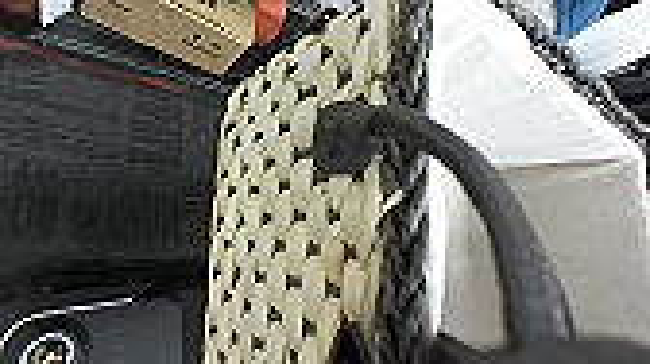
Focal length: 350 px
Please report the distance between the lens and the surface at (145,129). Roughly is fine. ~86 centimetres.
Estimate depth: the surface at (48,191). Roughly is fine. ~70 centimetres.
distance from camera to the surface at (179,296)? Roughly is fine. ~79 centimetres.
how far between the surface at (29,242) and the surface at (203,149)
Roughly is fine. ~41 centimetres.
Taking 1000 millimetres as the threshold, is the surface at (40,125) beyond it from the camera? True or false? False.
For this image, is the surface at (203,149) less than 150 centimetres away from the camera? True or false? True.
